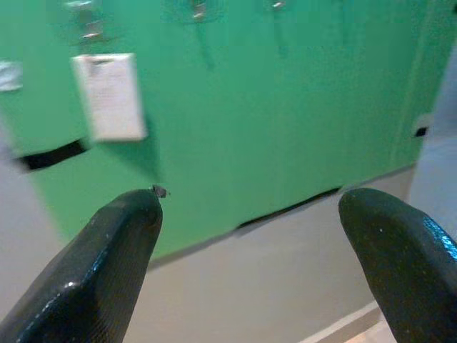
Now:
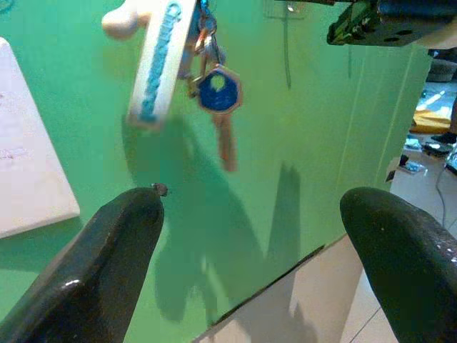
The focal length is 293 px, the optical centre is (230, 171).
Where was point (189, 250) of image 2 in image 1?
[217, 166]
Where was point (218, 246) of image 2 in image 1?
[238, 168]
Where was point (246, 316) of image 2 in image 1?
[270, 227]
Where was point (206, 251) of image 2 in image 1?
[230, 169]
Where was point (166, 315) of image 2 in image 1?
[205, 206]
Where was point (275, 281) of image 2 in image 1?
[293, 207]
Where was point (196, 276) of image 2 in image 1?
[224, 184]
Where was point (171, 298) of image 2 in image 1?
[208, 195]
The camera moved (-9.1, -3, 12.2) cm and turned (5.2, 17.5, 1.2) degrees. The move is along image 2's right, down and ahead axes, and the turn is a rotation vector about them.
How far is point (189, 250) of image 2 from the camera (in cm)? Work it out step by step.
In image 1: (217, 166)
Lens distortion: small
With the camera's turn undone = (217, 166) rotated by (-5.2, -17.5, -1.2) degrees = (123, 195)
Shift in x = 123 − 189 = -66 px
Pixels from centre = 123 − 230 = -107 px
Depth = (focal length × move right − pixels from centre × move ahead) / shift = (293 × (-9.1) − (-107) × 12.2) / (-66) = (-2666.3 − (-1305.4)) / (-66) = -1360.9 / (-66) = 20.6 cm
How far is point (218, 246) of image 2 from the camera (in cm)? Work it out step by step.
In image 1: (238, 168)
Lens distortion: small
With the camera's turn undone = (238, 168) rotated by (-5.2, -17.5, -1.2) degrees = (146, 196)
Shift in x = 146 − 218 = -72 px
Pixels from centre = 146 − 230 = -84 px
Depth = (focal length × move right − pixels from centre × move ahead) / shift = (293 × (-9.1) − (-84) × 12.2) / (-72) = (-2666.3 − (-1024.8)) / (-72) = -1641.5 / (-72) = 22.8 cm
